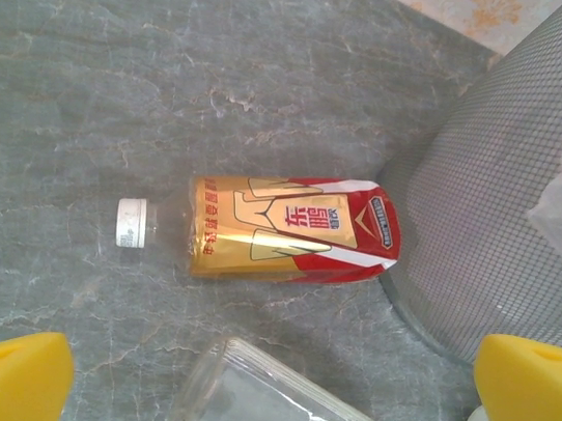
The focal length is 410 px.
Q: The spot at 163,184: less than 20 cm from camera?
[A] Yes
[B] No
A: [B] No
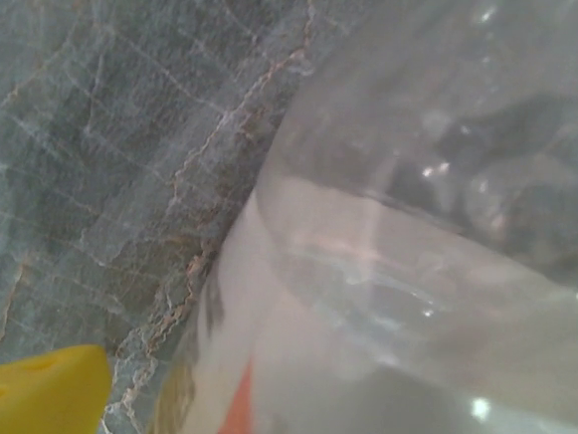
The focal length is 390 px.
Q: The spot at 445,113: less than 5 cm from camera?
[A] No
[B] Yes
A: [A] No
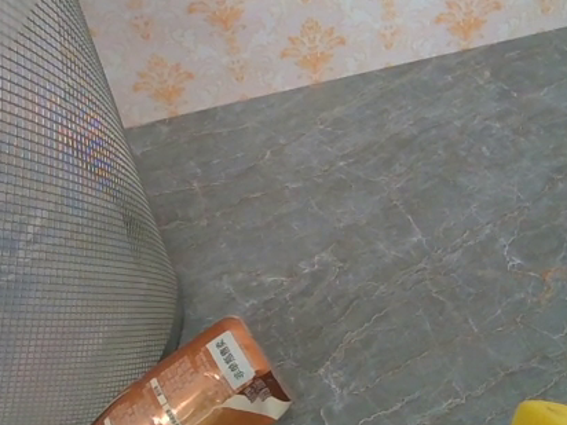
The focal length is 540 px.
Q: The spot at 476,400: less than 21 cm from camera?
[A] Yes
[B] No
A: [B] No
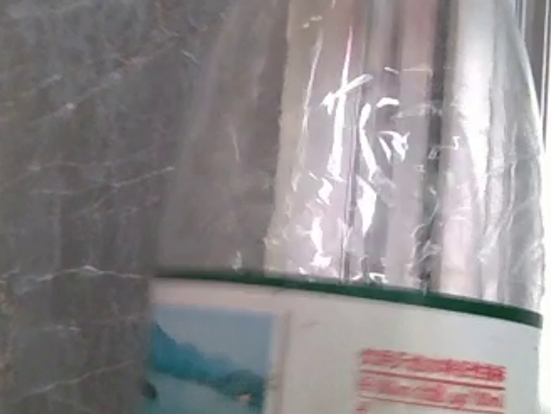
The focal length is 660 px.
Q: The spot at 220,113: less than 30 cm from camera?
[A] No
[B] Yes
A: [B] Yes
